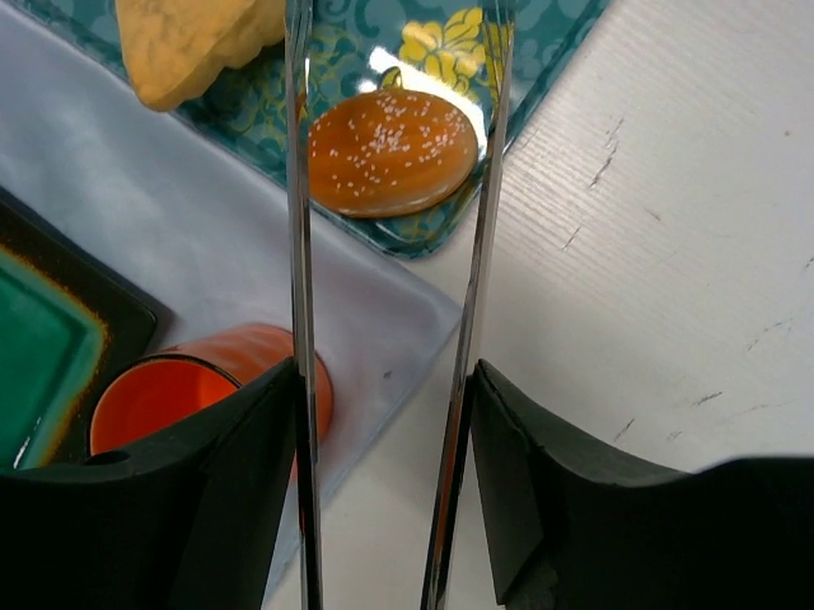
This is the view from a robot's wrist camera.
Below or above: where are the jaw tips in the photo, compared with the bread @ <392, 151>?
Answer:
below
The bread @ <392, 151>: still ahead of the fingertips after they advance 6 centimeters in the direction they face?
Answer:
yes
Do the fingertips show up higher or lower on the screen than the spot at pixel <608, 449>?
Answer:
higher
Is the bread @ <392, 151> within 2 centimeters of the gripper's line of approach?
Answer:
yes
